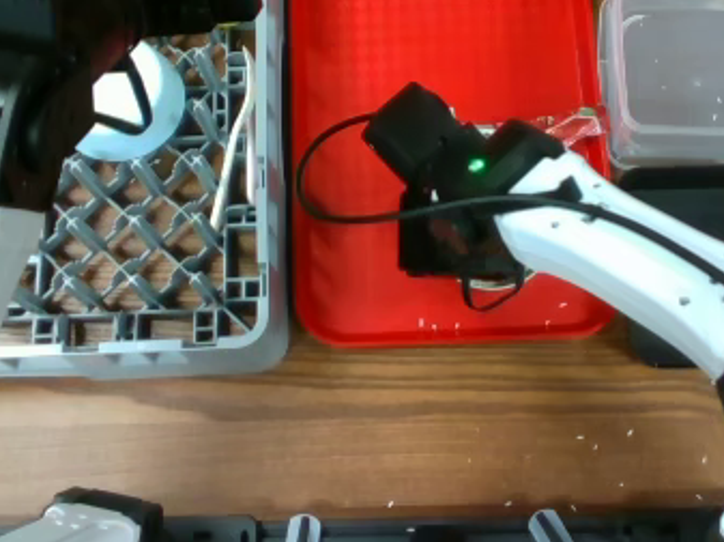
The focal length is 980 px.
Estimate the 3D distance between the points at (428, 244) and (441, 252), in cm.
2.0
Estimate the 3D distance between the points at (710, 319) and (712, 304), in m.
0.009
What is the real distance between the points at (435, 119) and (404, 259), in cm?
14.4
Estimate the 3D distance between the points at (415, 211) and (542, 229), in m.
0.231
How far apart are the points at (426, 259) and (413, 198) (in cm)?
4.9
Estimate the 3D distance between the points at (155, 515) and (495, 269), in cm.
31.1
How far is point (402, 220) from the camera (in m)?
0.775
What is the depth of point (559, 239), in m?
0.549
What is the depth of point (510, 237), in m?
0.587
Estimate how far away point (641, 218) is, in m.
0.530
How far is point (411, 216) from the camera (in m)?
0.777
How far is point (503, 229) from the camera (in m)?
0.586
